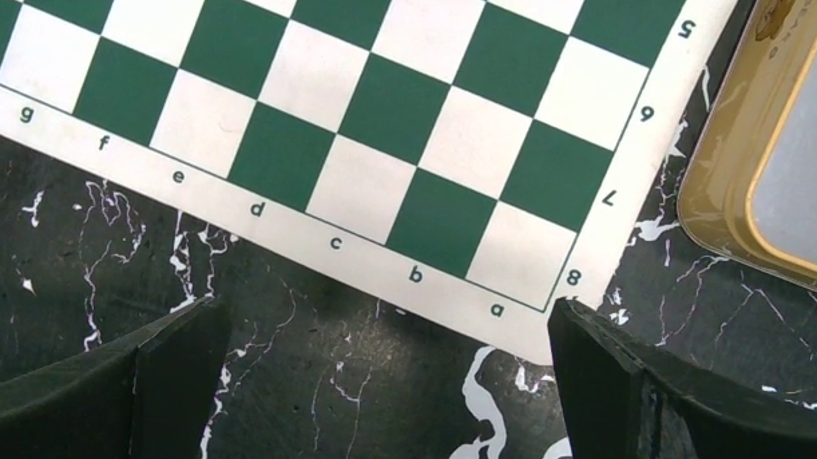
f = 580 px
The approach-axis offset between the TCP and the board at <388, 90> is 12 cm.
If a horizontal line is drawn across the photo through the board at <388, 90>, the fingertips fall below it.
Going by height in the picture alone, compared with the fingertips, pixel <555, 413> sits lower.
